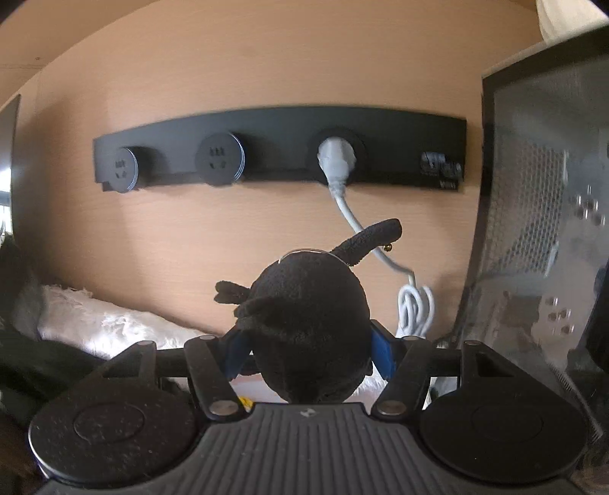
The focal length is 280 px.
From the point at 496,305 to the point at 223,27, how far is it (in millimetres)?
418

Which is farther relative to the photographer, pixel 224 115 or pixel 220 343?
pixel 224 115

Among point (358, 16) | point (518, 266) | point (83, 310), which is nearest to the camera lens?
point (518, 266)

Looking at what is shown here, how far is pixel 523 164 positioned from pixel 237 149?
10.18 inches

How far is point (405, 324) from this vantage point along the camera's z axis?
1.055 ft

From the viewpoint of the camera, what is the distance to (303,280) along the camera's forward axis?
10.0 cm

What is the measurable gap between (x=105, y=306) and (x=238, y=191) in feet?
0.996

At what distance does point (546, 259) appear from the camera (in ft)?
0.452

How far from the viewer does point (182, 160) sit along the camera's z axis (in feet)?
0.984

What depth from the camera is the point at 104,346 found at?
0.350m

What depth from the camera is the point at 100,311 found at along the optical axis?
371 mm

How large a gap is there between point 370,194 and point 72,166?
474 mm

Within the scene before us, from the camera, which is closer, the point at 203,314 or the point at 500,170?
the point at 500,170

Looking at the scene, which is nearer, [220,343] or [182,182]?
[220,343]

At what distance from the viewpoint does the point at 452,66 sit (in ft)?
0.768

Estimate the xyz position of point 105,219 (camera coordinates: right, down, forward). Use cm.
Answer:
(-31.9, -6.1, 36.1)

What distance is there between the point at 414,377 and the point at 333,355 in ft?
0.127

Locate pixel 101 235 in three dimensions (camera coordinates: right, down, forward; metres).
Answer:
(-0.336, -0.037, 0.372)

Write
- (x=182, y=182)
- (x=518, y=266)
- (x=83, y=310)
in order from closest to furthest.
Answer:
(x=518, y=266), (x=182, y=182), (x=83, y=310)

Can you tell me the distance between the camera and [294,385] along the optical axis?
10.2cm

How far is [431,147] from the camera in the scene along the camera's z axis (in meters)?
0.260

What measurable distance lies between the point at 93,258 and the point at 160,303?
0.157 metres

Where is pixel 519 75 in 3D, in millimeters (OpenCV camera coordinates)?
(155, -135, 131)
